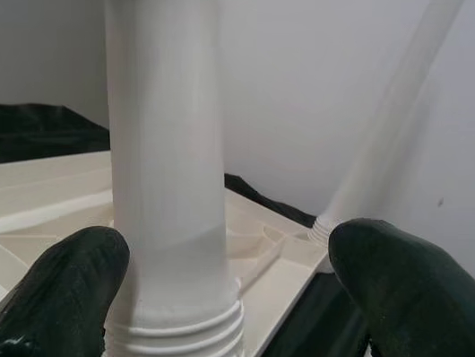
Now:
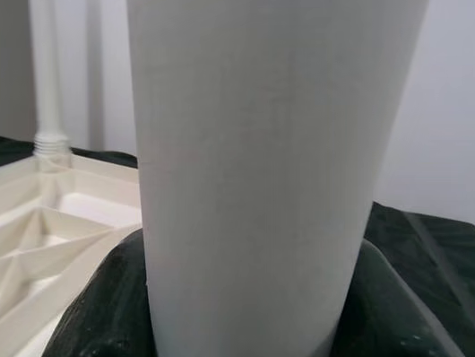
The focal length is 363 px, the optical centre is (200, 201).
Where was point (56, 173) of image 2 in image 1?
hidden
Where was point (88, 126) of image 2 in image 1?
hidden
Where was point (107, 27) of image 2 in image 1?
[220, 46]
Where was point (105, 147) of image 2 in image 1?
hidden
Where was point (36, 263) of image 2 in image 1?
hidden
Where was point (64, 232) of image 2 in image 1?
hidden
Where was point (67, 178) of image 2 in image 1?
hidden
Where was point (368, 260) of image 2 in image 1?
on the gripper
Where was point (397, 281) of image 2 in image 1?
on the gripper
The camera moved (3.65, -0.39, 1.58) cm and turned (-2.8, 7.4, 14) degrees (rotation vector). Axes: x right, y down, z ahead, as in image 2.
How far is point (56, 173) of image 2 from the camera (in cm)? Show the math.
In image 1: hidden, so can't triangulate
Depth by eye ≈ 51.2 cm
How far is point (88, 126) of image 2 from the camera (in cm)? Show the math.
In image 1: hidden, so can't triangulate
Depth by eye ≈ 64.7 cm
